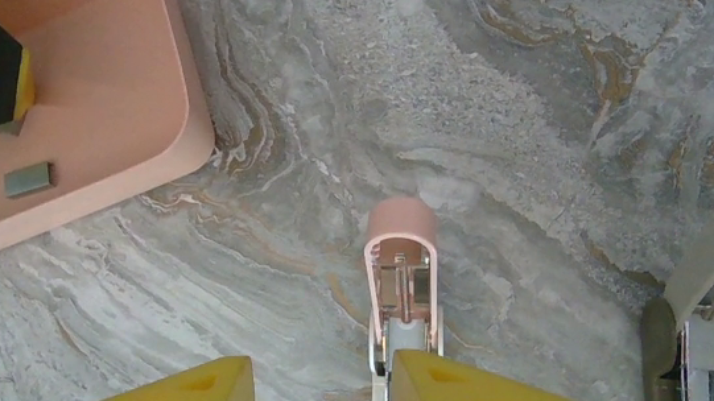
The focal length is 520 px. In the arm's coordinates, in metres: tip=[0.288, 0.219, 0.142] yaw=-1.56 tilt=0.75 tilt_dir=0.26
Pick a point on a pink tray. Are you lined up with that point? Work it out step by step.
Pink tray: pixel (106, 50)
Spot straight below the gripper: (386, 352)
Offset right in the picture ≈ -0.142 m
Offset up in the picture ≈ 0.155 m
Picture right, in the arm's axes = (cos(yaw), sin(yaw)) = (cos(-1.56), sin(-1.56)) = (0.011, -1.000)
Picture up, in the arm's axes = (-sin(yaw), cos(yaw)) = (1.000, 0.011)
Move = offset right · picture right + offset up · picture up = -0.142 · (0.011, -1.000) + 0.155 · (1.000, 0.011) = (0.153, 0.144) m
Goal = tip + move = (0.288, 0.219) + (0.153, 0.144) = (0.441, 0.363) m
Length of the move = √(0.153² + 0.144²) = 0.210 m
Lined up (within 0.02 m)? 0.210 ≥ 0.02, so no
